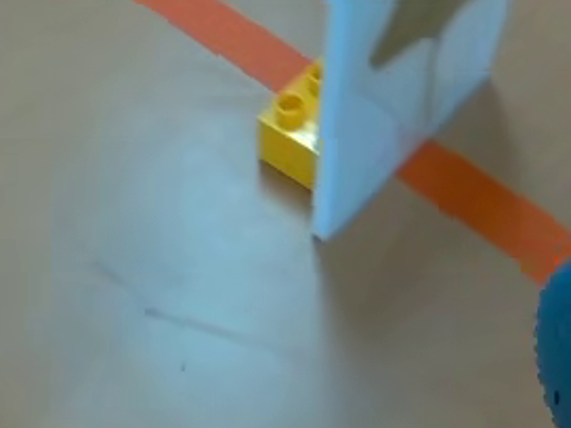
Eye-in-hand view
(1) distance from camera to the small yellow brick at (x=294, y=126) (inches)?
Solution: 9.9 in
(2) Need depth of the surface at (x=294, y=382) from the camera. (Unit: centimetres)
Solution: 22.4 cm
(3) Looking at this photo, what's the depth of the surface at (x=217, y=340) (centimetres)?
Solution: 23.1 cm
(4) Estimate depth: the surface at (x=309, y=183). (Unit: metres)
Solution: 0.257 m
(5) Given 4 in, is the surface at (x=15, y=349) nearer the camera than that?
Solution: Nope
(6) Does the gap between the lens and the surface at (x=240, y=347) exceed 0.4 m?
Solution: Nope
